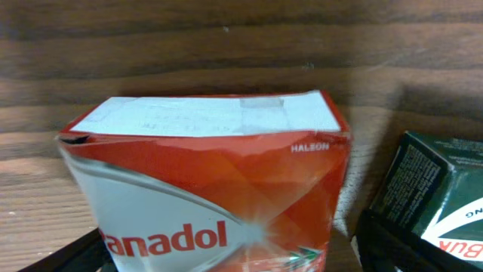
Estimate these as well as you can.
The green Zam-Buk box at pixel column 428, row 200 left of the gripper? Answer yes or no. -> no
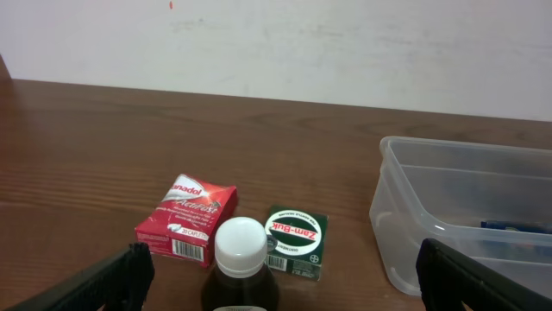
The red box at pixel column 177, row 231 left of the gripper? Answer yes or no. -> yes
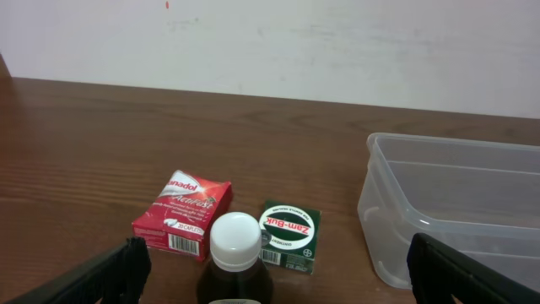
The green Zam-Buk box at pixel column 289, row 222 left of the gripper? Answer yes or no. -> no
